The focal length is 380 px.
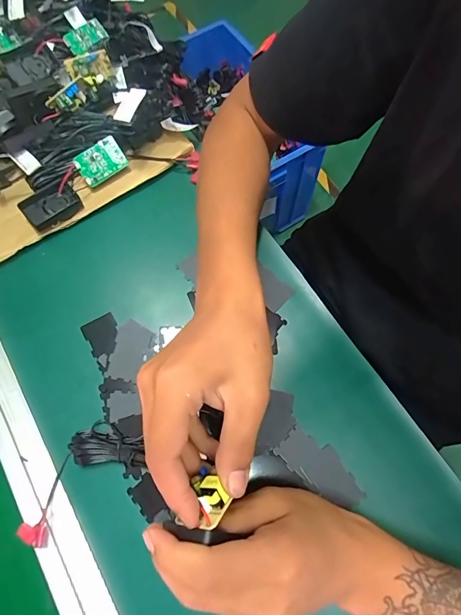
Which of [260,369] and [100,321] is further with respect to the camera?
[100,321]

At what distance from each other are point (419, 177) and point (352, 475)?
255 mm

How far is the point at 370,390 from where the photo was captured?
36.3 cm

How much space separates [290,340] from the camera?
1.265 ft

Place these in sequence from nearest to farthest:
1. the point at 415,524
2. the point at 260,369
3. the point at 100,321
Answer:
the point at 260,369 → the point at 415,524 → the point at 100,321

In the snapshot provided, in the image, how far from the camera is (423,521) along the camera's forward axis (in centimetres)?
32.5

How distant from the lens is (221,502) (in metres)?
0.236

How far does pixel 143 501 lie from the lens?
0.332 m

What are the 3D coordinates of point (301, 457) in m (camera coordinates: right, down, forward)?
(0.064, 0.134, 0.342)

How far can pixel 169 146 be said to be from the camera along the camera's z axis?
454mm

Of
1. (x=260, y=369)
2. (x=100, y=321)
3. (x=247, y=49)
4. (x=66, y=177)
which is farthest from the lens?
(x=247, y=49)

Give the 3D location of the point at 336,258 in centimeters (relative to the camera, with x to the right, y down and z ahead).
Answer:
(13.7, -6.2, 49.2)

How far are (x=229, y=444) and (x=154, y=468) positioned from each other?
0.047 meters

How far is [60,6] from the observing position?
0.471m

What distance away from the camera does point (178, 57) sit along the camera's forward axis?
20.57 inches

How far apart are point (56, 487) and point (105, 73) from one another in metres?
0.452

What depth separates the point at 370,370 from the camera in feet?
1.213

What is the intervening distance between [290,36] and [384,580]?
41.8 centimetres

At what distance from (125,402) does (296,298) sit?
7.86 inches

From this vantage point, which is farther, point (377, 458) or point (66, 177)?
point (66, 177)

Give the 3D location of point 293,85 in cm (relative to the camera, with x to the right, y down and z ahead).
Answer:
(5.5, -19.3, 33.3)

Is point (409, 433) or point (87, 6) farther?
point (87, 6)

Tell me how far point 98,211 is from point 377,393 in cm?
35.4
